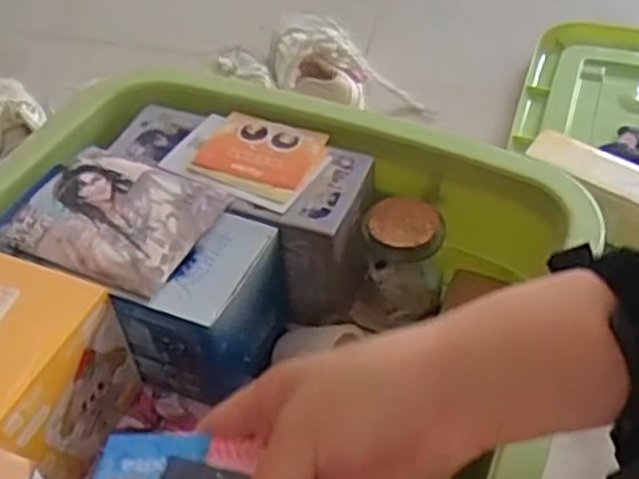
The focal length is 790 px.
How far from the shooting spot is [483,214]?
48.0 cm

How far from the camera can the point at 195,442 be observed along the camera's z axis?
1.135 ft

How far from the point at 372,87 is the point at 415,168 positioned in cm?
42.9

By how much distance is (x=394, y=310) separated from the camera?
0.502 m

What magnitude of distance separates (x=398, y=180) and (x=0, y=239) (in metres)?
0.229

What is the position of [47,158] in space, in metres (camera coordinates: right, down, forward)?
(-0.168, -0.050, 0.513)

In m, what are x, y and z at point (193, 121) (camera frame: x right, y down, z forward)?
(-0.079, -0.075, 0.515)

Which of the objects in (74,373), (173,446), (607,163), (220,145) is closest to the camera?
(173,446)

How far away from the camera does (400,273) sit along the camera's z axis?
48.1cm

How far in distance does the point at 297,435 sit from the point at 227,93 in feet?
0.935

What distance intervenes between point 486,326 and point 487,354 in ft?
0.035

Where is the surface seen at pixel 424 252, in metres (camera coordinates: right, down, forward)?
(0.062, 0.008, 0.461)

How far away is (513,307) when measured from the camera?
0.292 m

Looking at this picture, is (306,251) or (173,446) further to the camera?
(306,251)

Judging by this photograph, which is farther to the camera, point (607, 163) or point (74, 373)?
point (607, 163)

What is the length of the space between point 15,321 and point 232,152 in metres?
0.158

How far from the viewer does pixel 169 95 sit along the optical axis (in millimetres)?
519

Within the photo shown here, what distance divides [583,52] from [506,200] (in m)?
0.575

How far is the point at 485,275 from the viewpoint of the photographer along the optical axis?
49.6 cm

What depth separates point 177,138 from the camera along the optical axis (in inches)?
19.79

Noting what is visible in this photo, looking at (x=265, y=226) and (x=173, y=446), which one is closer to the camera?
(x=173, y=446)

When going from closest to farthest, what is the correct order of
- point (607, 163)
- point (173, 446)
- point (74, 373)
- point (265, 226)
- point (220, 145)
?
1. point (173, 446)
2. point (74, 373)
3. point (265, 226)
4. point (220, 145)
5. point (607, 163)

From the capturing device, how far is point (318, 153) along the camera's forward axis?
0.482 meters
